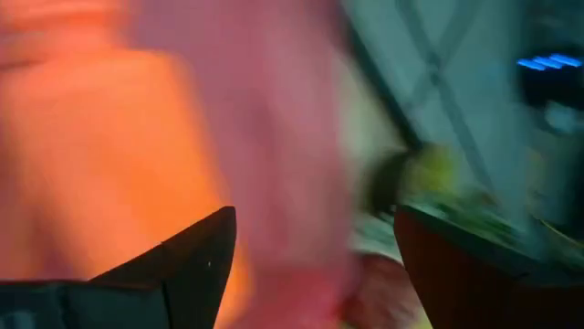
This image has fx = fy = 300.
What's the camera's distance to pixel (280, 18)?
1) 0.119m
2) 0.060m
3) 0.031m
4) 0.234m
4
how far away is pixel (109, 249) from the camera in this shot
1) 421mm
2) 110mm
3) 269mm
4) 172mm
4
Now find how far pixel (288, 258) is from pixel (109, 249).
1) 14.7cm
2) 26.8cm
1
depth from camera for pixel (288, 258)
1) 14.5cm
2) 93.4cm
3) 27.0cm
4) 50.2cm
3
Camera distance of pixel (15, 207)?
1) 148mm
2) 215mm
1
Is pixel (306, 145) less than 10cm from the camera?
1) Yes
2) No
2
